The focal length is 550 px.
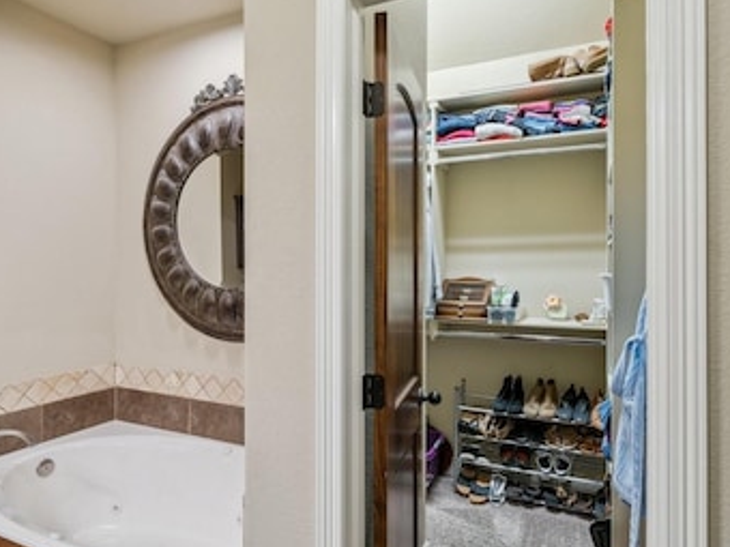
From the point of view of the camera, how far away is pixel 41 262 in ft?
9.03

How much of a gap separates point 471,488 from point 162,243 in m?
2.23

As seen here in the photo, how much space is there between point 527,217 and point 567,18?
1.13m

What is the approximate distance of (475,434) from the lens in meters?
3.31

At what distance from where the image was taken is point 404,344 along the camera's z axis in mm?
1703

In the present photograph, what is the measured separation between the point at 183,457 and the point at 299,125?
2.01 metres

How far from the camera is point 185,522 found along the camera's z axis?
8.53 ft

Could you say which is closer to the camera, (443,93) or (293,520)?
(293,520)

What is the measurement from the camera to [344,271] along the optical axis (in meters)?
1.26

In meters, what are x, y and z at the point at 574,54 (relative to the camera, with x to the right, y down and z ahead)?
(1.14, -1.19, 2.99)

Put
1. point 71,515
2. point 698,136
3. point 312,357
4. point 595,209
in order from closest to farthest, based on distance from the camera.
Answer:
point 698,136
point 312,357
point 71,515
point 595,209

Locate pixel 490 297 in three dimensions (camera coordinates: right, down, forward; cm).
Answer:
(76, 14, 331)

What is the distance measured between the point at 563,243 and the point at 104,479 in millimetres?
2779

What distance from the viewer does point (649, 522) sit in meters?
0.99

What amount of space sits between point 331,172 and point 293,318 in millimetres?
360

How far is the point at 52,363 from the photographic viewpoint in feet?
9.15

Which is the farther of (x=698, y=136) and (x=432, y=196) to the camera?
(x=432, y=196)

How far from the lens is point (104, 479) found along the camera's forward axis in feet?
8.78

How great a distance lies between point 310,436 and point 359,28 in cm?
97

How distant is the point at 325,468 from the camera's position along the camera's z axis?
1.26 metres

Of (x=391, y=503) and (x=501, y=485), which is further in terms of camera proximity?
(x=501, y=485)

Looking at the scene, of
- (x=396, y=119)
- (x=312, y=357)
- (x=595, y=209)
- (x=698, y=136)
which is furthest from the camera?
(x=595, y=209)

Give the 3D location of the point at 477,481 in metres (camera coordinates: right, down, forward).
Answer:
(0.67, 1.25, 3.29)
